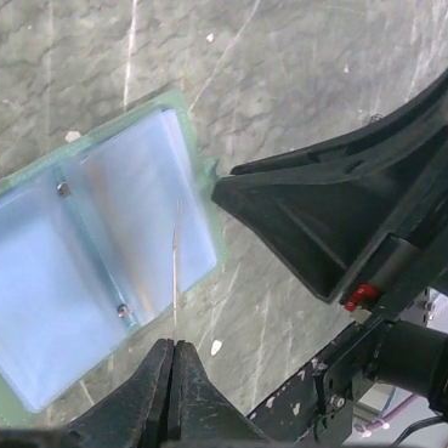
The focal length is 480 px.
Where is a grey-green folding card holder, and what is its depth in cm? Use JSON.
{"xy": [30, 278], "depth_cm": 21.0}
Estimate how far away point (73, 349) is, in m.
0.233
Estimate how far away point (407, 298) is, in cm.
18.9
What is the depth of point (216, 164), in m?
0.275
